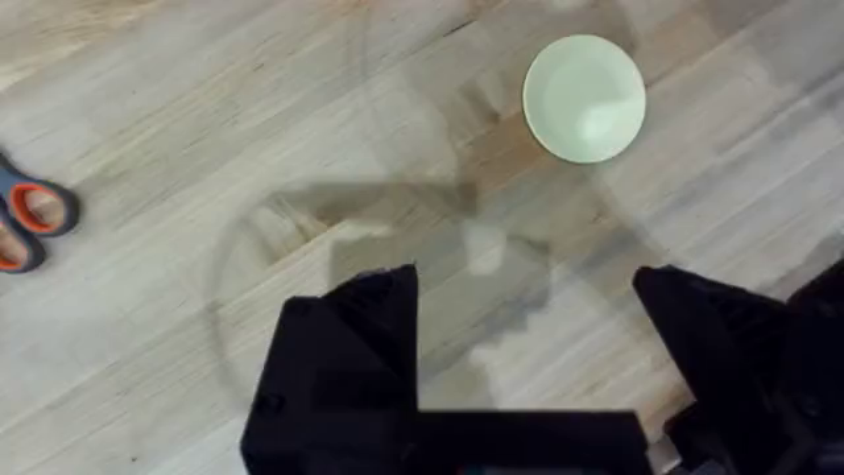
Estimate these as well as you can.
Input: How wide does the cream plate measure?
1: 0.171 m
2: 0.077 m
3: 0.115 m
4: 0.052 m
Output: 3
